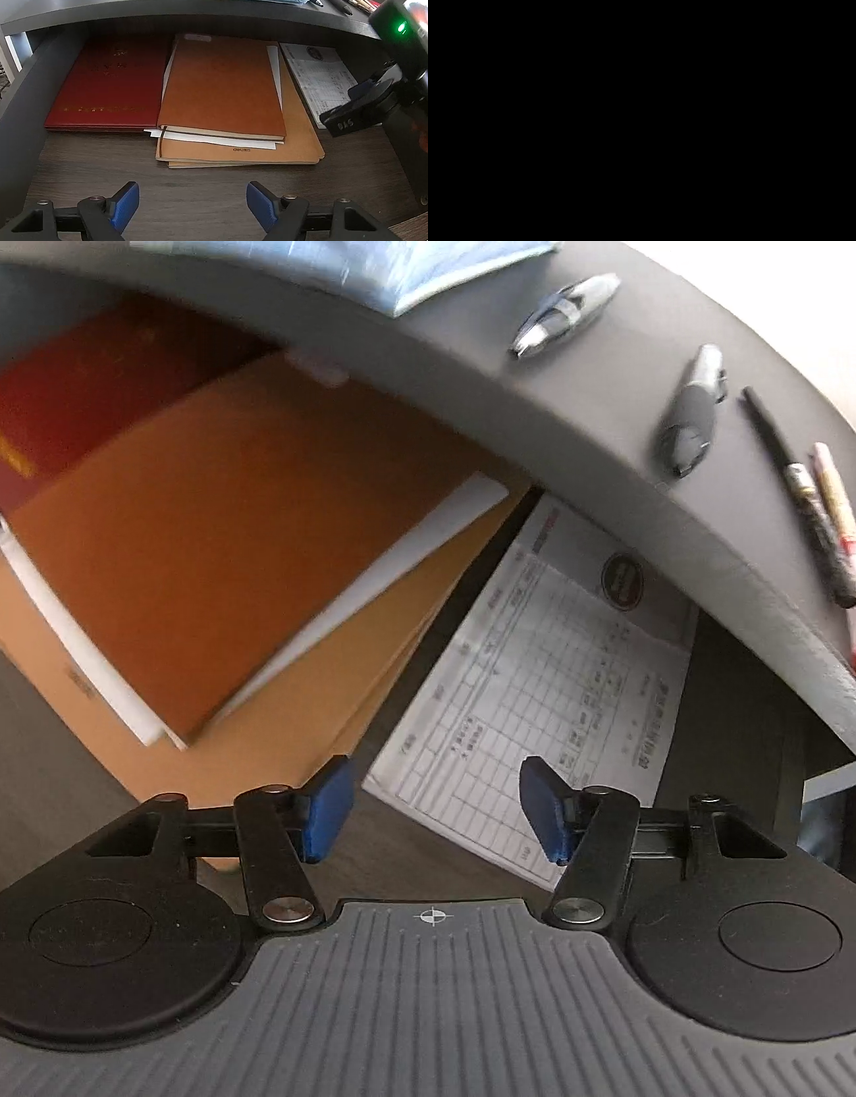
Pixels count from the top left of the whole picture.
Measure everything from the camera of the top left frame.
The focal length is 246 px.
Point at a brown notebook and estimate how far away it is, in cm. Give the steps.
Pixel: (220, 88)
Opposite edges: (167, 82), (276, 91)
Span in the image = √((276 − 167)² + (91 − 82)²) = 109 px
Actual span ≈ 15.5 cm
Depth = focal length × actual span / span in the image = 246 × 15.5 / 109 = 35.0 cm
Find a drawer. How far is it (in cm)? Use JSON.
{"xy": [6, 111], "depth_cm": 20.5}
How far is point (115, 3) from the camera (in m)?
0.255
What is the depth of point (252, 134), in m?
0.285
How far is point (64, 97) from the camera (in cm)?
32.4
